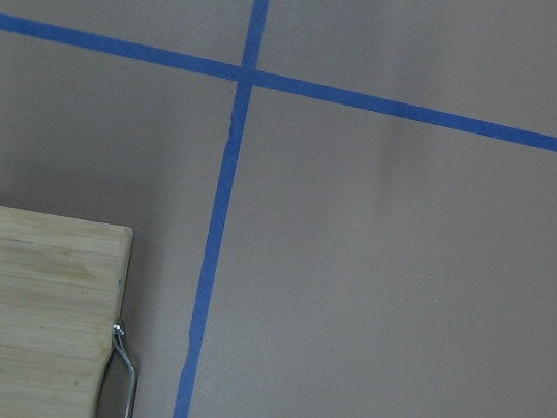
Report the depth value at the spot at pixel [182, 135].

About 323 millimetres

Quick check: how far is the spot at pixel [182, 135] from the spot at pixel [231, 322]?

About 132 millimetres

Estimate the camera's range to the spot at pixel [259, 356].

About 332 millimetres

The spot at pixel [498, 391] — depth?

About 347 millimetres

Depth estimate for the spot at pixel [404, 196], please.

About 337 millimetres

Distance of the spot at pixel [498, 391] relative to the spot at pixel [404, 196]?

About 162 millimetres

